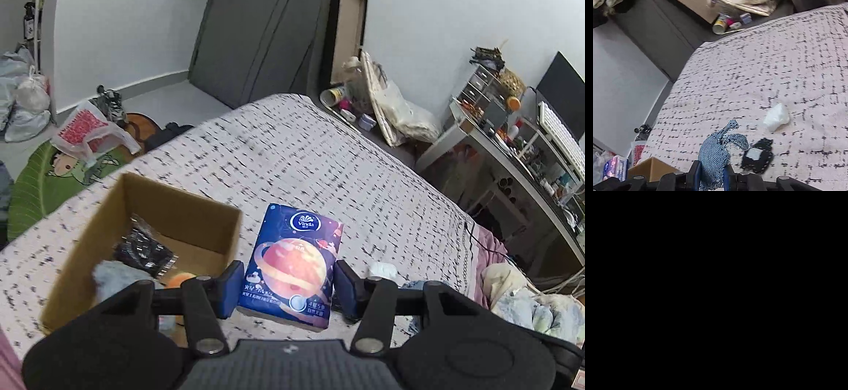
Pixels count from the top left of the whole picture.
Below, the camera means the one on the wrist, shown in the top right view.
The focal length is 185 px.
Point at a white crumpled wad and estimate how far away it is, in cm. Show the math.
Position in the image: (777, 117)
Endpoints: (762, 125), (788, 110)
Apparent size = sqrt((788 - 762)^2 + (125 - 110)^2) = 30 px
Actual size ≈ 5.4 cm
Distance from the camera = focal length * actual size / apparent size = 185 * 5.4 / 30 = 33.3 cm
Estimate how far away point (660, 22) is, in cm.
129.6
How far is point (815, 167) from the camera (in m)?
0.240
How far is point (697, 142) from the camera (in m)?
0.447
